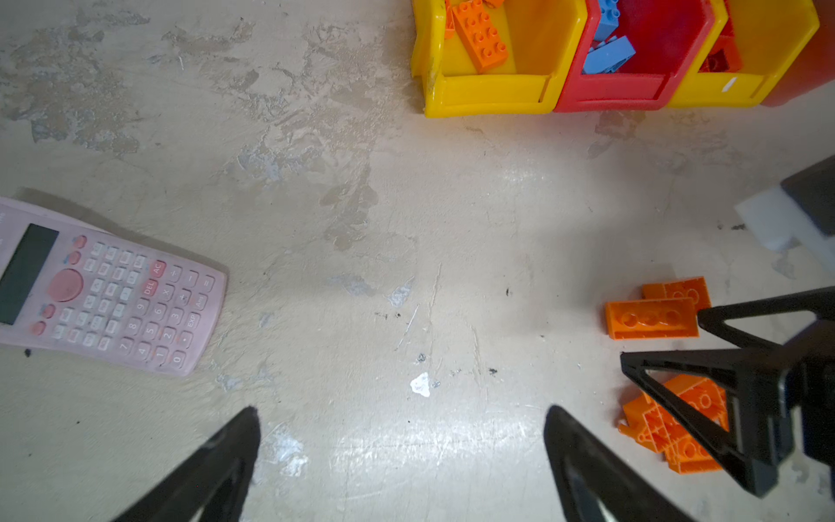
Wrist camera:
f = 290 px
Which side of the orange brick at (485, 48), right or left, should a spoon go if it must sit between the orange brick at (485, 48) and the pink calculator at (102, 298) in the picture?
left
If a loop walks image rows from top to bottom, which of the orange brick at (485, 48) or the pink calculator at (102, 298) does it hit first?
the orange brick
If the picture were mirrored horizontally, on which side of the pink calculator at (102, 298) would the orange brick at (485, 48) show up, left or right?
left
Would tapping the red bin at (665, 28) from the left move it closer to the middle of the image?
no
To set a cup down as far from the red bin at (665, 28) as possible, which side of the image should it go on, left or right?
left
